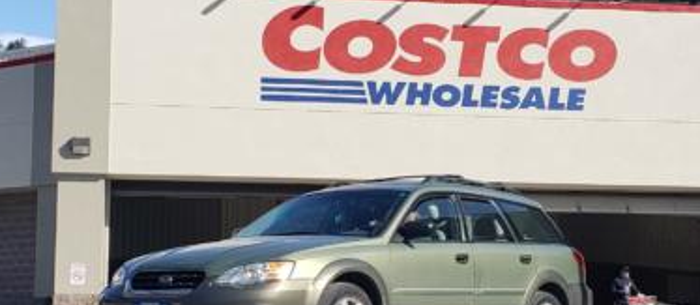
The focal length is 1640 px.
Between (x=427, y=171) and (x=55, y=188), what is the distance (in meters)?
6.80

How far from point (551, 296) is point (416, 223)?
5.96ft

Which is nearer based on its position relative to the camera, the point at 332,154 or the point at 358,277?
the point at 358,277

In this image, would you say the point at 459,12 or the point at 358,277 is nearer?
the point at 358,277

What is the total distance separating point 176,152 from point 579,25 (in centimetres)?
817

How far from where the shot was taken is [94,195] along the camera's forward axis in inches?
1163

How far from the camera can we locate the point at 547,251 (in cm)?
1410

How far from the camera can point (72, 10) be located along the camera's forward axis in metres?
29.6

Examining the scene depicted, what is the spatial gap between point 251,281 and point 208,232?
28500mm

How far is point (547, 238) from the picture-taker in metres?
14.4

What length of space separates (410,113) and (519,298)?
17270 mm

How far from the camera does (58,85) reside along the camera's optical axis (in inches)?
1156

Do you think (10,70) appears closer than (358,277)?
No

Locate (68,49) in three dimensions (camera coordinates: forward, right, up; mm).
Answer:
(29510, -4989, 1833)

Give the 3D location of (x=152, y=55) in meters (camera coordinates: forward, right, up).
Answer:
(29.87, -3.55, 1.76)

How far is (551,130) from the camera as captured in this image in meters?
31.1

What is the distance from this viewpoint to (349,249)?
39.9 ft

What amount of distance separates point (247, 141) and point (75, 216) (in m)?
3.33

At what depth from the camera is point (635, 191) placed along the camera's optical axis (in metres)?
31.7

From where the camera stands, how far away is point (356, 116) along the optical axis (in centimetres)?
3054

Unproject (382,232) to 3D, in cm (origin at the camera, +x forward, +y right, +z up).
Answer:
(1258, 25, -62)
